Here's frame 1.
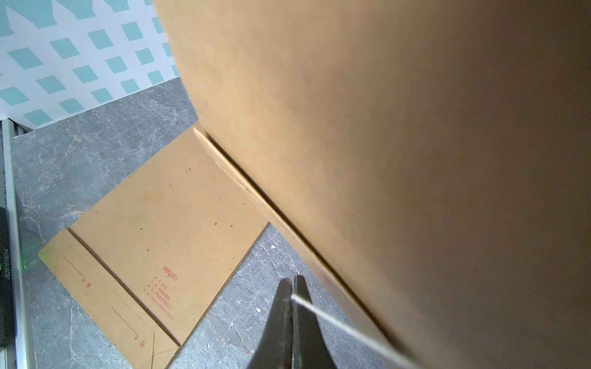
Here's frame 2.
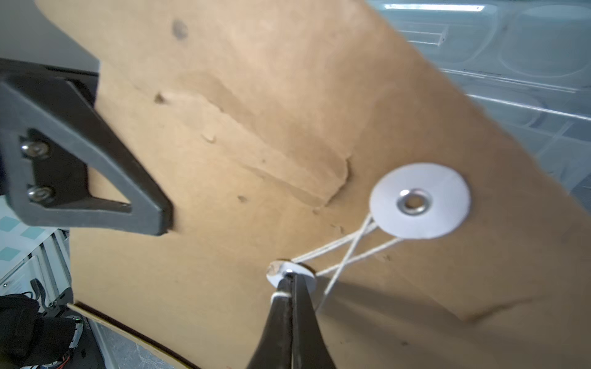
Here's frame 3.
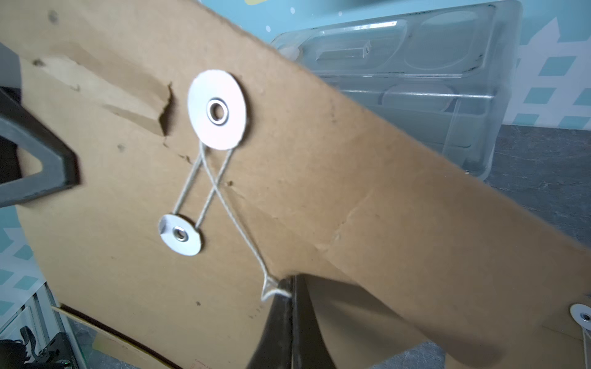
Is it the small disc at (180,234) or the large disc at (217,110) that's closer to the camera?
The large disc
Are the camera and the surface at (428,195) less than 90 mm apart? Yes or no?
Yes
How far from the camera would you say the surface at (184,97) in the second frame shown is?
71 mm
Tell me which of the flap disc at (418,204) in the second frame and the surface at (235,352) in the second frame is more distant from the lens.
The surface at (235,352) in the second frame
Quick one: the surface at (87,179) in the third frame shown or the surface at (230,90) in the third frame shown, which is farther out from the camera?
The surface at (87,179) in the third frame shown
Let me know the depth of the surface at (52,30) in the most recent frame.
78 mm
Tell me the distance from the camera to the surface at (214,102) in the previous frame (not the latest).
68 mm
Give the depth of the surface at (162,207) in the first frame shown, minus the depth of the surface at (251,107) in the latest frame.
252 mm
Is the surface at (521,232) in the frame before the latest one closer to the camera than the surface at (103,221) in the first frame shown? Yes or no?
Yes
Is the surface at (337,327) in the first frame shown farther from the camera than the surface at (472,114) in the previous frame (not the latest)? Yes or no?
Yes
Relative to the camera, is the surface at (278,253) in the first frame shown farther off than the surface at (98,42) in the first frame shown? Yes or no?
No
